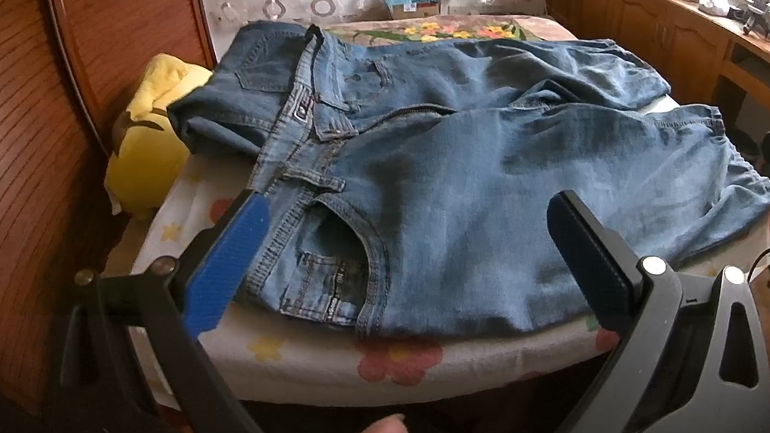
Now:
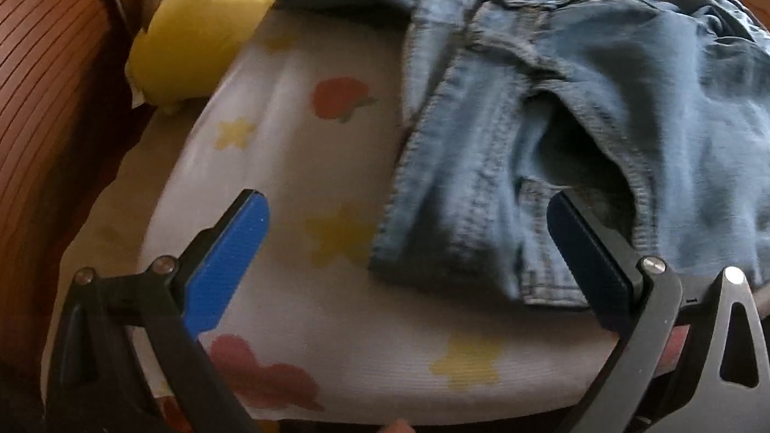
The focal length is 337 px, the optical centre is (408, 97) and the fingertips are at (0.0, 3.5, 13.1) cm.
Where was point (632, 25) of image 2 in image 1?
[414, 136]
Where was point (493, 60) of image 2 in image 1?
[292, 185]
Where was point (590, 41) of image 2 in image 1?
[372, 157]
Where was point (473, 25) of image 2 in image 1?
[288, 162]
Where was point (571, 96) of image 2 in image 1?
[334, 203]
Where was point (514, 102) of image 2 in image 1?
[298, 210]
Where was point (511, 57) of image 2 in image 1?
[303, 181]
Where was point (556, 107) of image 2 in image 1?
[329, 210]
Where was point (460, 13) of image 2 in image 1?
[287, 153]
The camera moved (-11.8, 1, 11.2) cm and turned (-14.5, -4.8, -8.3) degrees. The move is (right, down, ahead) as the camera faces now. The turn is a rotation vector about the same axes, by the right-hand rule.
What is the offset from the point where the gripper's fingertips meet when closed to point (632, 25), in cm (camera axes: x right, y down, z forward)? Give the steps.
Match in image 1: (414, 136)
Lens distortion: too large to triangulate
Estimated depth ≈ 18.1 cm
Right of the camera ≈ 14.6 cm
Down from the camera ≈ -4.7 cm
From the fingertips = (right, down, depth) − fingertips = (14.6, -4.7, 18.1) − (0.0, 3.5, 13.1) = (14.6, -8.2, 5.0) cm
Is that point where the fingertips would close? no
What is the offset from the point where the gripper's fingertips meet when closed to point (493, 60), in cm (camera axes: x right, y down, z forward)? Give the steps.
Match in image 1: (292, 185)
Lens distortion: too large to triangulate
Estimated depth ≈ 15.9 cm
Right of the camera = (x − centre x) × depth / focal length = (493 − 408) × 15.9 / 337 = 4.0 cm
Down from the camera = (y − centre y) × depth / focal length = (60 − 97) × 15.9 / 337 = -1.7 cm
From the fingertips = (right, down, depth) − fingertips = (4.0, -1.7, 15.9) − (0.0, 3.5, 13.1) = (4.0, -5.2, 2.8) cm
Is that point where the fingertips would close? no
